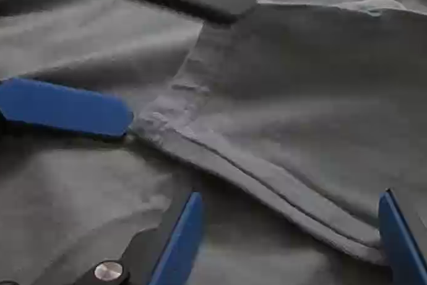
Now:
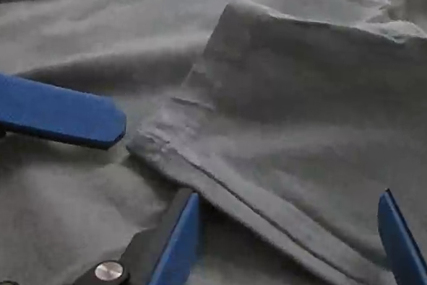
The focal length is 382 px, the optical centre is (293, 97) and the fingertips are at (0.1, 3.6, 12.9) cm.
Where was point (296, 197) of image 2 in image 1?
[287, 163]
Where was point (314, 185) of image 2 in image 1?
[302, 151]
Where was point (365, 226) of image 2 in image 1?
[352, 188]
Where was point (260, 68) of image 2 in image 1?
[250, 52]
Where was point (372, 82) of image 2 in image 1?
[355, 56]
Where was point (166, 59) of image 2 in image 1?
[164, 51]
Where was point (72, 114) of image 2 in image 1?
[84, 112]
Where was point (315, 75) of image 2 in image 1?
[301, 55]
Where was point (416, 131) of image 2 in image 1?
[399, 98]
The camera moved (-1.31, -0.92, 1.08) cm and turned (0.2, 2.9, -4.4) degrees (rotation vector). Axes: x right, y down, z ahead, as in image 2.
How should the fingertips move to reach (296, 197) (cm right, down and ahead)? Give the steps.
In image 1: (287, 163)
Lens distortion: small
Without the rotation = (287, 163) rotated by (-0.2, -2.9, 4.4) degrees = (263, 163)
Shift in y = 163 − 197 = -34 px
Pixels from centre = 163 − 97 = 66 px
Depth = (focal length × move down − pixels from centre × move ahead) ÷ shift = (382 × (-0.92) − 66 × 1.08) ÷ (-34) = (-351.44 − 71.28) ÷ (-34) = -422.72 ÷ (-34) = 12.4 cm
Right of the camera = (x − centre x) × depth ÷ focal length = (296 − 293) × 12.4 ÷ 382 = 0.1 cm
Down from the camera = (y − centre y) × depth ÷ focal length = (197 − 97) × 12.4 ÷ 382 = 3.2 cm
Offset = (right, down, depth) − fingertips = (0.1, 3.2, 12.4) − (0.1, 3.6, 12.9) = (0.0, -0.4, -0.5) cm
Between the fingers? yes
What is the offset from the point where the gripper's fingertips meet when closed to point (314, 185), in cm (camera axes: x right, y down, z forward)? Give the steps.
In image 1: (302, 151)
Lens distortion: small
Without the rotation = (302, 151) rotated by (-0.2, -2.9, 4.4) degrees = (278, 152)
Shift in x = 278 − 314 = -36 px
Pixels from centre = 278 − 293 = -15 px
Depth = (focal length × move right − pixels from centre × move ahead) ÷ shift = (382 × (-1.31) − (-15) × 1.08) ÷ (-36) = (-500.42 − (-16.2)) ÷ (-36) = -484.22 ÷ (-36) = 13.5 cm
Right of the camera = (x − centre x) × depth ÷ focal length = (314 − 293) × 13.5 ÷ 382 = 0.7 cm
Down from the camera = (y − centre y) × depth ÷ focal length = (185 − 97) × 13.5 ÷ 382 = 3.1 cm
Offset = (right, down, depth) − fingertips = (0.7, 3.1, 13.5) − (0.1, 3.6, 12.9) = (0.6, -0.5, 0.6) cm
Between the fingers? maybe
